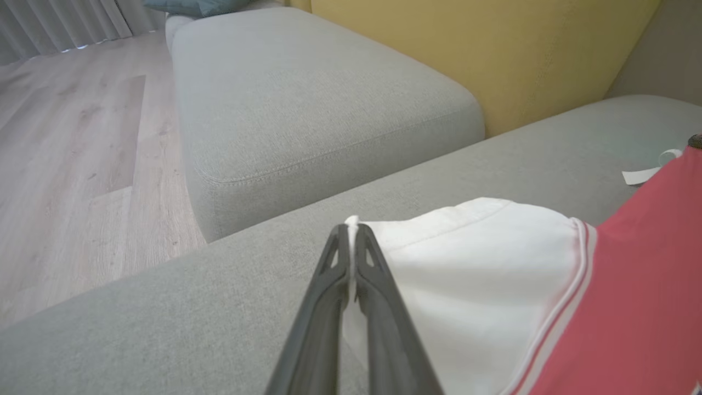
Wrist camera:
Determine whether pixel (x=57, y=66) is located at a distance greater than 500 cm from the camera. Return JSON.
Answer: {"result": false}
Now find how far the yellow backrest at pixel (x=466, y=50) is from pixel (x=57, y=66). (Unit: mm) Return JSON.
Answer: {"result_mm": 3003}
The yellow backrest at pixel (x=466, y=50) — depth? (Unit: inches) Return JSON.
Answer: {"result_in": 22.0}
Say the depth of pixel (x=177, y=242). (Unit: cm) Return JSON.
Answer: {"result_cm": 72.7}
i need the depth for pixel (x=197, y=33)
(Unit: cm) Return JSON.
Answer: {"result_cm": 86.6}
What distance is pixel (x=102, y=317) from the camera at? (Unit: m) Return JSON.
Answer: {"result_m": 0.211}
